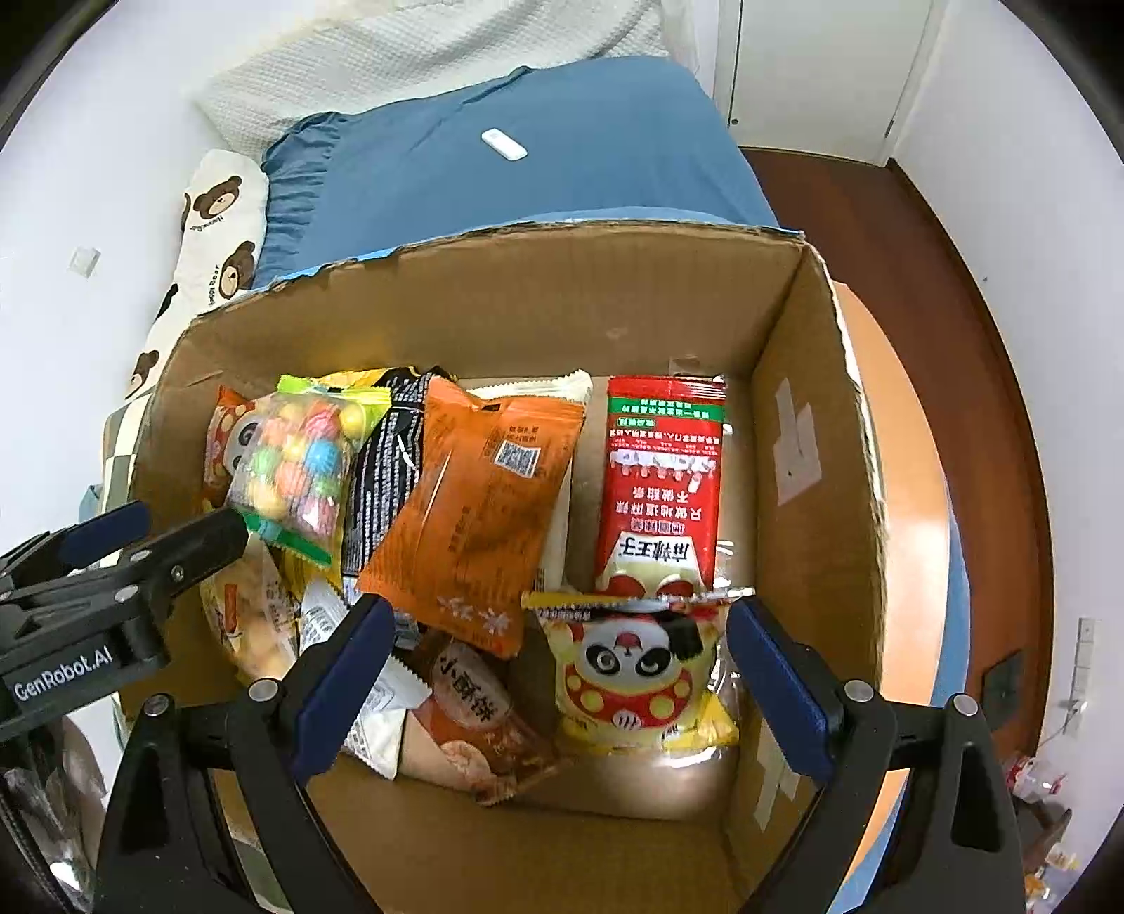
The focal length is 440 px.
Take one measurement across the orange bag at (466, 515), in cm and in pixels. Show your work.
True span ~ 10.9 cm
Endpoints: (436, 626), (498, 398)
Span in pixels = sqrt((498 - 436)**2 + (626 - 398)**2) = 236 px
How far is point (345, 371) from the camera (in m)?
0.241
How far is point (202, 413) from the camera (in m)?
0.225
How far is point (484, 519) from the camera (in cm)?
17.9
